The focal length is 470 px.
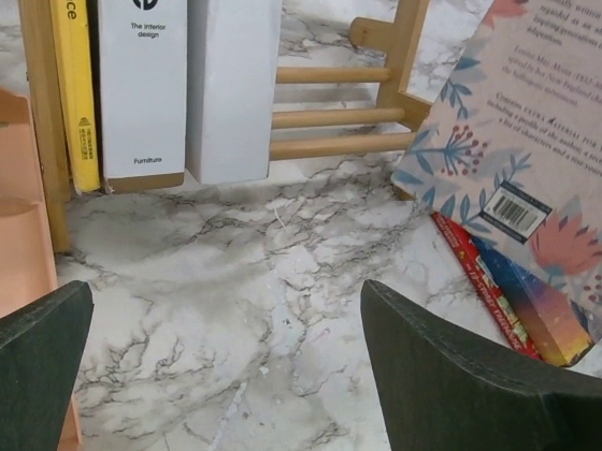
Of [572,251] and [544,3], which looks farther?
[572,251]

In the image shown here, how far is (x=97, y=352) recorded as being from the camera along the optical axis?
32.7cm

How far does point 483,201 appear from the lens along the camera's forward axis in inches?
9.81

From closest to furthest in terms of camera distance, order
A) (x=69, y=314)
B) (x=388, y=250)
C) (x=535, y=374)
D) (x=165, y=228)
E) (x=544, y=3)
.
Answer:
1. (x=535, y=374)
2. (x=69, y=314)
3. (x=544, y=3)
4. (x=165, y=228)
5. (x=388, y=250)

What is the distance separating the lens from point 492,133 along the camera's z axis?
238 millimetres

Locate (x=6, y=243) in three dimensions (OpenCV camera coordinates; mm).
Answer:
(-199, 12, 293)

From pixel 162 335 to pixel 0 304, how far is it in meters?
0.118

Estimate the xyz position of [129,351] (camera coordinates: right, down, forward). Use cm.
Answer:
(-13.0, 9.5, 33.7)

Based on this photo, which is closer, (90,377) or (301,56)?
(90,377)

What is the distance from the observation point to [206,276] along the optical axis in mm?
383

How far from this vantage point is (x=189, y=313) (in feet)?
1.207

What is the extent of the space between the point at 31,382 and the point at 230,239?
304 millimetres

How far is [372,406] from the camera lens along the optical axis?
0.421 meters

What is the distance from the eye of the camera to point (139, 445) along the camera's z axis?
32.3 cm

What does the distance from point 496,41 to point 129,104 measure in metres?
0.175

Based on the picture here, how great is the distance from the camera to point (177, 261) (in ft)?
1.231

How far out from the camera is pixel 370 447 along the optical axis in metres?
0.408

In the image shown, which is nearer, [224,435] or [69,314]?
[69,314]

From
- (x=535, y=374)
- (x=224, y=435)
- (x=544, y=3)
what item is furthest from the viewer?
(x=224, y=435)

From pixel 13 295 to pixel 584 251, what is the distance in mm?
327

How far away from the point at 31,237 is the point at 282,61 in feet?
1.008

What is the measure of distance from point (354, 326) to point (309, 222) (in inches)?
4.13

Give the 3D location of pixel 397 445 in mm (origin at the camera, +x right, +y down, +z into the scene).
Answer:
(24, 55, 119)
